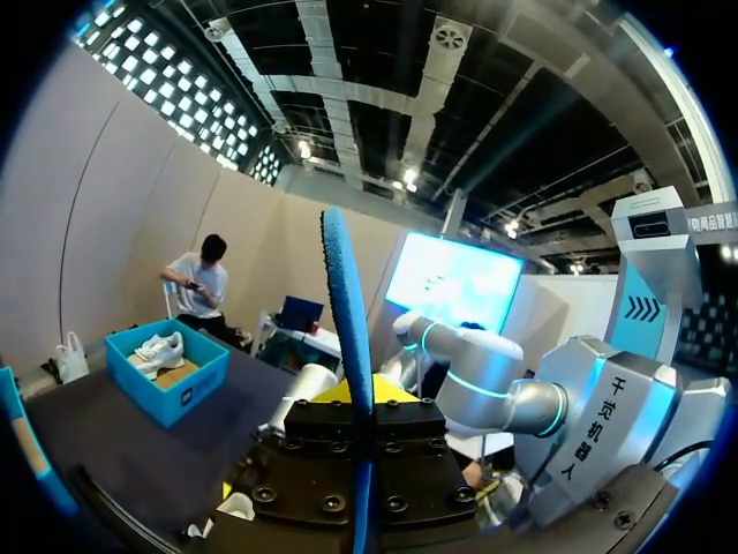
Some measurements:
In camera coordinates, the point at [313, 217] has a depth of nine feet.
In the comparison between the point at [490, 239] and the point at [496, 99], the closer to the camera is the point at [496, 99].
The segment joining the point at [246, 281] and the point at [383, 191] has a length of nineteen feet.
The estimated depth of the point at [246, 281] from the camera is nine feet.
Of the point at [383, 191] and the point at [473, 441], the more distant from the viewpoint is the point at [383, 191].
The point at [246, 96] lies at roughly thirteen feet from the camera.
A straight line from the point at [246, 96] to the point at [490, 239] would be twenty-six feet long.
